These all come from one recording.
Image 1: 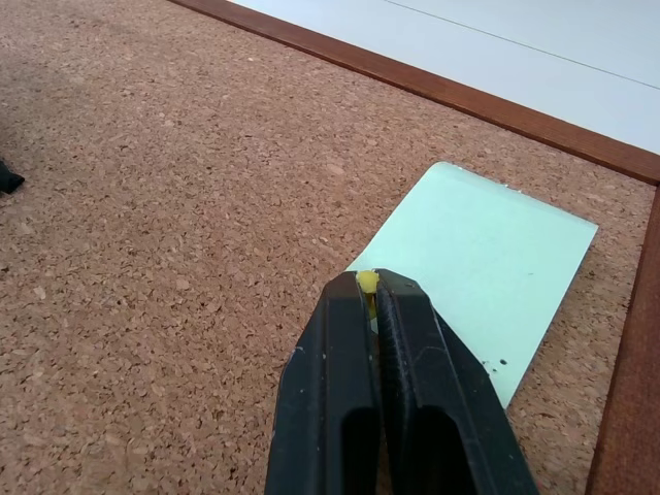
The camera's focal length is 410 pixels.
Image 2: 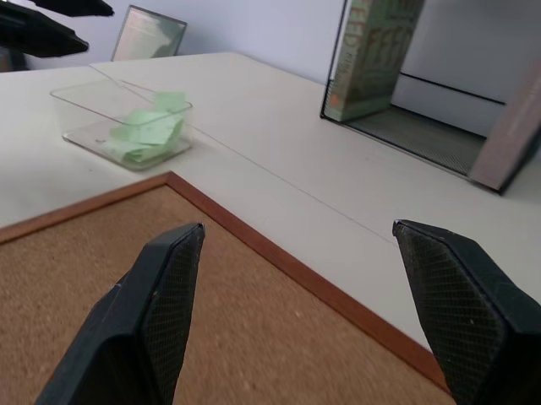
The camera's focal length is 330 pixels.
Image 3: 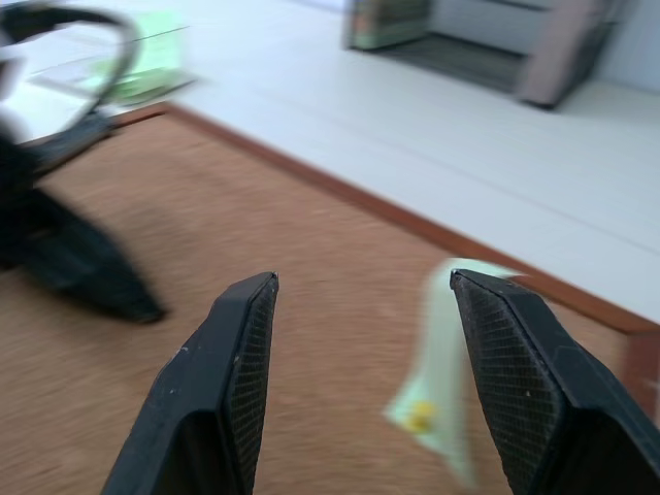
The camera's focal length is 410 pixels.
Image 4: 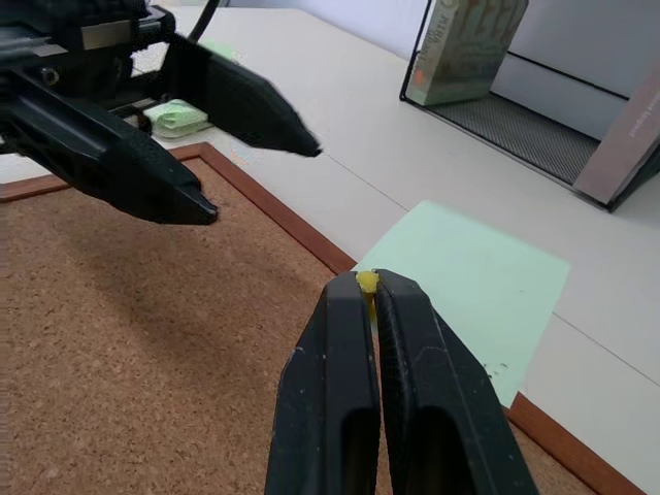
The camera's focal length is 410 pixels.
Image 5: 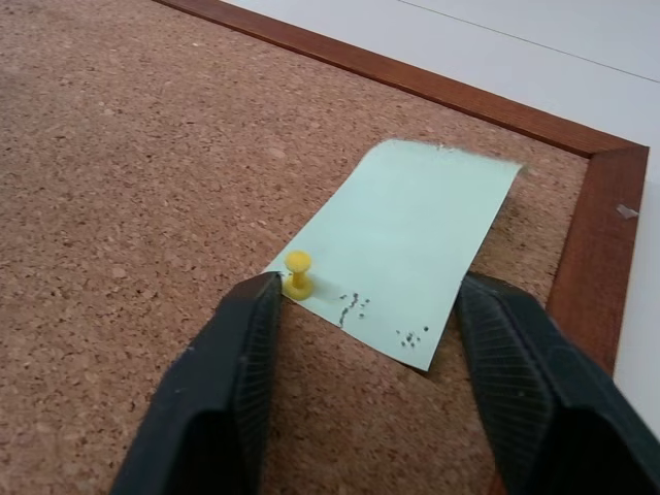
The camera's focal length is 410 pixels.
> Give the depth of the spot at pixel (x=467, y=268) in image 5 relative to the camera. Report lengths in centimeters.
~11.1 cm.
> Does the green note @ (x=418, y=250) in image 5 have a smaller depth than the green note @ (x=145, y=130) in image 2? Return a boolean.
True
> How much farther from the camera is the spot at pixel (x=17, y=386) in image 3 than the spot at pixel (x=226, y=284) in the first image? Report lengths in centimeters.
4.0 cm.
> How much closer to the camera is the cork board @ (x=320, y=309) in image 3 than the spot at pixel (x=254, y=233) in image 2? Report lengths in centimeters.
9.5 cm.
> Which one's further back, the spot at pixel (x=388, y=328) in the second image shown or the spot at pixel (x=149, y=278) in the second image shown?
The spot at pixel (x=388, y=328) in the second image shown.
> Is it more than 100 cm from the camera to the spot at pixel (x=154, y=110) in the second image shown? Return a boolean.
False
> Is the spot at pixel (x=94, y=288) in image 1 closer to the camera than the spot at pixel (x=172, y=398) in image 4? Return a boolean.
True
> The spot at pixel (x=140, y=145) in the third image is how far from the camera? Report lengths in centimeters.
~28.9 cm.
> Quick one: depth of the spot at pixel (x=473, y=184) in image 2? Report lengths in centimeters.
~42.9 cm.
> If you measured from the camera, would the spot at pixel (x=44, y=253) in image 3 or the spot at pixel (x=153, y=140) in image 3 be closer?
The spot at pixel (x=44, y=253) in image 3.
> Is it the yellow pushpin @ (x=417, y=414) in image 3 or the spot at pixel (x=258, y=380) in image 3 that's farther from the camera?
The yellow pushpin @ (x=417, y=414) in image 3.
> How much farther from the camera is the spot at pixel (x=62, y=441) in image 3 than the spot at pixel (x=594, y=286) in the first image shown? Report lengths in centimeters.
2.2 cm.
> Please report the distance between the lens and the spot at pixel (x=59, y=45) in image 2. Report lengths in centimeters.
~21.4 cm.
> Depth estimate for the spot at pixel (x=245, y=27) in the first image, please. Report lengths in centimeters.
~20.6 cm.
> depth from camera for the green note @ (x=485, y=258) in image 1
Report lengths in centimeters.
~11.3 cm.
